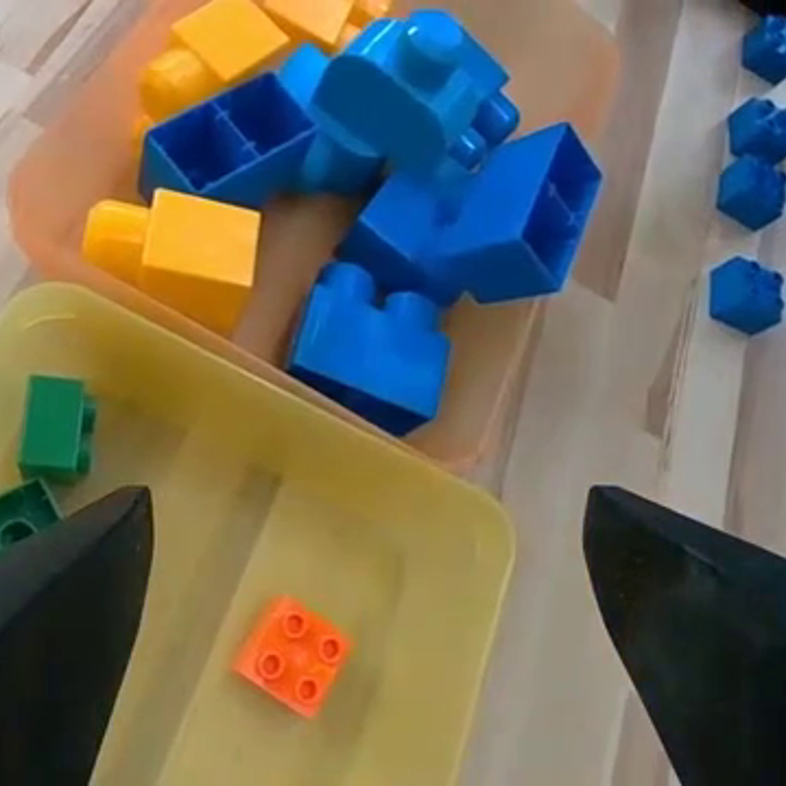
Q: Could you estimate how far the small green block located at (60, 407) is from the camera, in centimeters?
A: 24.1 centimeters
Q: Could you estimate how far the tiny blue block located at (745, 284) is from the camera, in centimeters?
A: 38.8 centimeters
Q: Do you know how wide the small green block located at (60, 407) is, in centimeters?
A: 2.2 centimeters
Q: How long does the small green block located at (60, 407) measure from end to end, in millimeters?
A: 35 millimeters
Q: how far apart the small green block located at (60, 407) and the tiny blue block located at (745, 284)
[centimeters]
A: 36.3 centimeters
